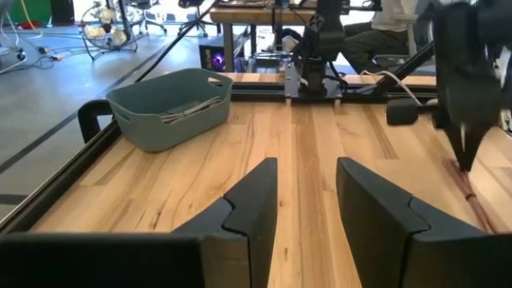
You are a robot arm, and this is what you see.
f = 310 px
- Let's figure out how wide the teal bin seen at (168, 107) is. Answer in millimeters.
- Approximately 202 millimeters.
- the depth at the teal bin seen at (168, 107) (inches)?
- Approximately 25.1 inches.
